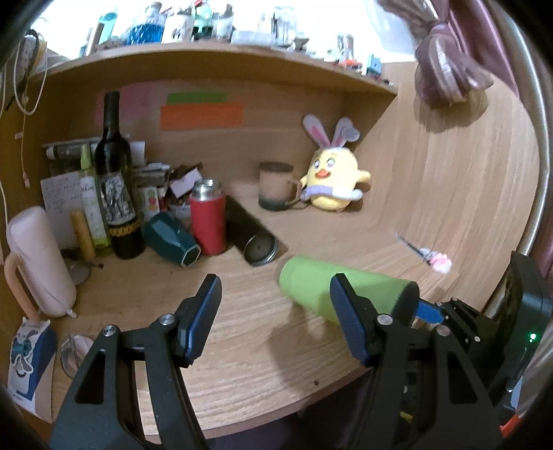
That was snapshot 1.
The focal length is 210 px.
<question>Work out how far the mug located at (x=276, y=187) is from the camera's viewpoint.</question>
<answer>52.9 centimeters</answer>
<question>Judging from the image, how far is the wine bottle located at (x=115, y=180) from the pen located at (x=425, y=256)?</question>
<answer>62.5 centimeters</answer>
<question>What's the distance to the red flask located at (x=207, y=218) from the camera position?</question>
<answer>33.2 centimeters</answer>
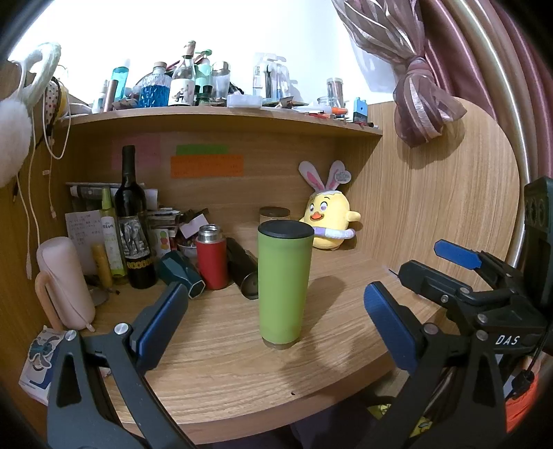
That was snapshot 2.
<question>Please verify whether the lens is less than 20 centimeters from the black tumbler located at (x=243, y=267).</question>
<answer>no</answer>
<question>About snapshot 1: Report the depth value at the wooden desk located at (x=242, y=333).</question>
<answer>23.2 centimeters</answer>
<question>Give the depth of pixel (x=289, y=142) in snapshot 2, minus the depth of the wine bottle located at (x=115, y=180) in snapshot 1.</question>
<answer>36.9 centimeters</answer>
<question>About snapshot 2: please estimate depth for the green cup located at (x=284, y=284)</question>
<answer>23.8 centimeters</answer>
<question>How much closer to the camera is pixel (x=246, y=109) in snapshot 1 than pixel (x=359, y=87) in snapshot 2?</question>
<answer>9.4 centimeters</answer>
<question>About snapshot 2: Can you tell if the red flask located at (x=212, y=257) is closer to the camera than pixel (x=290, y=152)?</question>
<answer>yes</answer>
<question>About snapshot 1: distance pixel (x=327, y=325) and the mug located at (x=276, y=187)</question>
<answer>36.5 centimeters</answer>
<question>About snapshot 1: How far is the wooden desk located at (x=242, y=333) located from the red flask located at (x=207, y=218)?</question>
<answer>18.6 centimeters</answer>
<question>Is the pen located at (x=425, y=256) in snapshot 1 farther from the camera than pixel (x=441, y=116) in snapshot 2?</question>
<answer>yes</answer>
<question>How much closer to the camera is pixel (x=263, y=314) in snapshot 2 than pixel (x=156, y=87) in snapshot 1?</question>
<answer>9.9 centimeters</answer>
